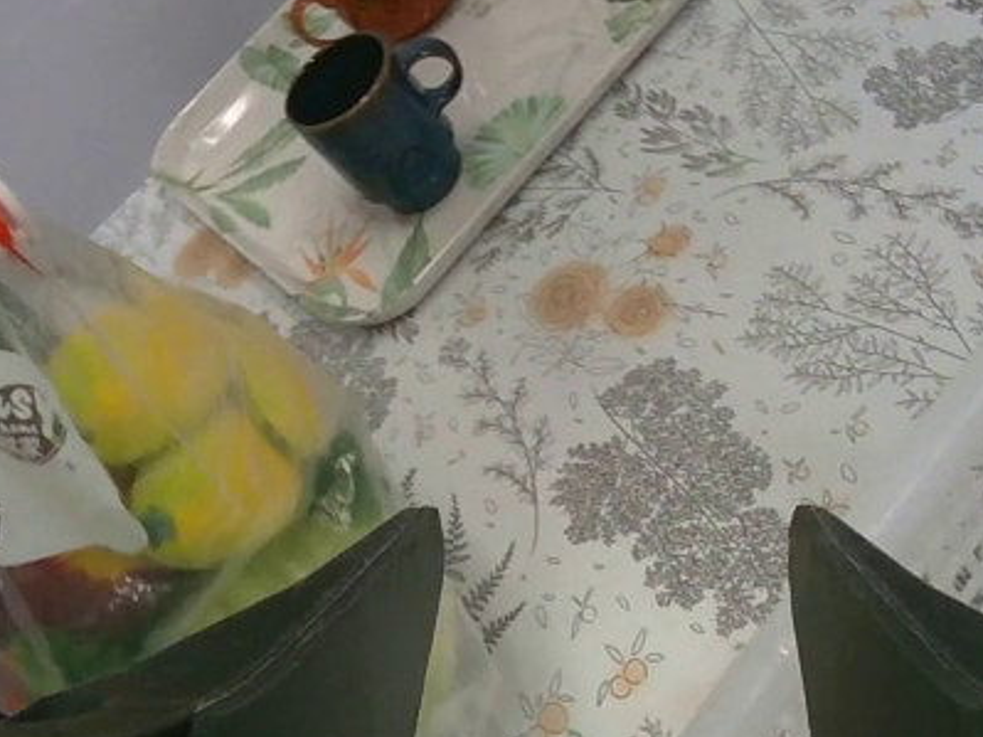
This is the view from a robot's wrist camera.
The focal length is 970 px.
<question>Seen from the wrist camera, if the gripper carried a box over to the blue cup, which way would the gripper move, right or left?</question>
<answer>left</answer>
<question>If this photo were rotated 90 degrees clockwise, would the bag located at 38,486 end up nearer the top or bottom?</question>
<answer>top</answer>
